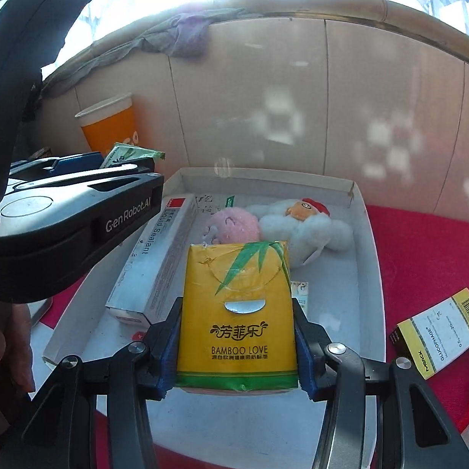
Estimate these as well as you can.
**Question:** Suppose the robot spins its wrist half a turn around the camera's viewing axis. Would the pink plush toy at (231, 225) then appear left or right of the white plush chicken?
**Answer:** right

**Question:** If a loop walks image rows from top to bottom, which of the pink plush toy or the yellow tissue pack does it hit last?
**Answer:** the yellow tissue pack

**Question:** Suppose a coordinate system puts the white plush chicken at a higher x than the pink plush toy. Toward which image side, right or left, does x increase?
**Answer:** right

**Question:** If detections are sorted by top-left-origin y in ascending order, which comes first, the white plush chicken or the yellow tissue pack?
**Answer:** the white plush chicken

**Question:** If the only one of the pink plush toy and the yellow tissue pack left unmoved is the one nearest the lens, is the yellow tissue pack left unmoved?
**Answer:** yes

